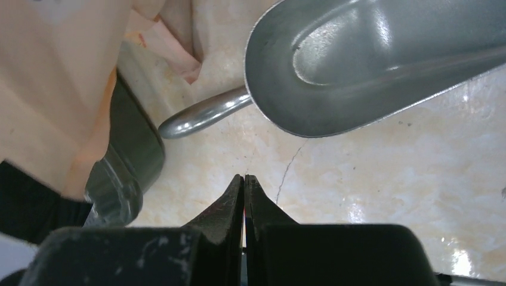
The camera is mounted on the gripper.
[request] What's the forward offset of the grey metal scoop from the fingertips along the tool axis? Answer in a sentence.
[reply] It's 6.9 cm.
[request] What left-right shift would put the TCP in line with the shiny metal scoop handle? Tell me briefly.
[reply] Looks like 2.8 cm left.
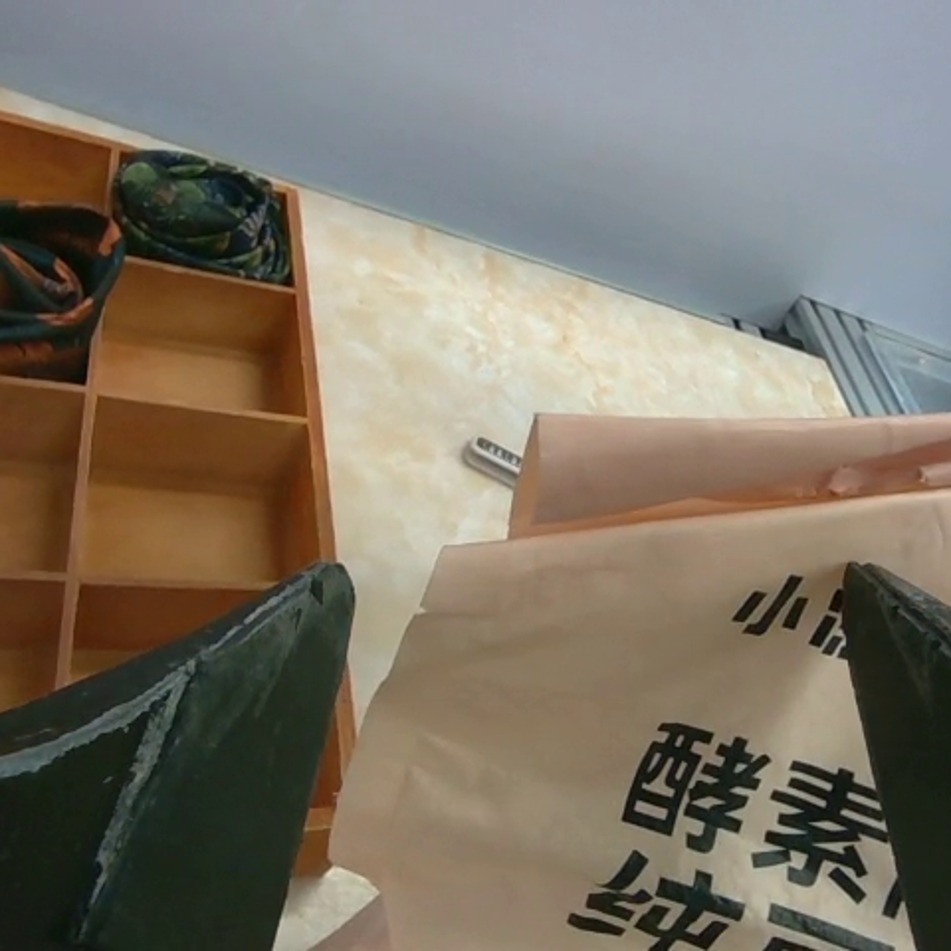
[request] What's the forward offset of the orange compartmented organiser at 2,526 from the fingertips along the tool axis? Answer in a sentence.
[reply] It's 11.1 cm.
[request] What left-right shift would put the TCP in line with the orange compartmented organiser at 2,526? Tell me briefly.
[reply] Looks like 22.3 cm left.
